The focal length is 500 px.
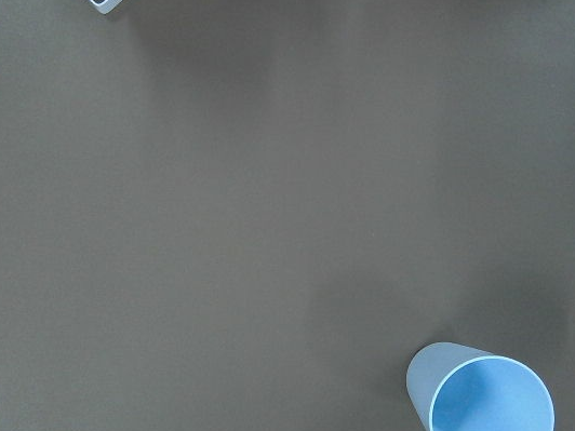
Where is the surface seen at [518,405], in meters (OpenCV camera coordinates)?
(0.153, 0.127, 0.336)

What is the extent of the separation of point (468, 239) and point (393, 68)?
0.14m

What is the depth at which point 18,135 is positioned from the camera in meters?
0.37

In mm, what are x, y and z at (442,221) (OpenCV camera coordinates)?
(119, 5, 389)

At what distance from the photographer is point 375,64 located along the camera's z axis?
15.33 inches

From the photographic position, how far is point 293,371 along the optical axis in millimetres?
377

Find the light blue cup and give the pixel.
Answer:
(486,415)

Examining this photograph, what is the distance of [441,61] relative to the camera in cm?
39.3

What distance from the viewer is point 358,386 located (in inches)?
14.97

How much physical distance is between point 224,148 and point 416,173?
5.85 inches

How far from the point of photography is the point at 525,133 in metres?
0.40

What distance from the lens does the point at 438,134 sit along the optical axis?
0.39 m

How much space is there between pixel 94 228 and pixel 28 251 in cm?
5.0

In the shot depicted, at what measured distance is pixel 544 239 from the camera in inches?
15.50

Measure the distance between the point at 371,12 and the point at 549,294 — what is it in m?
0.26
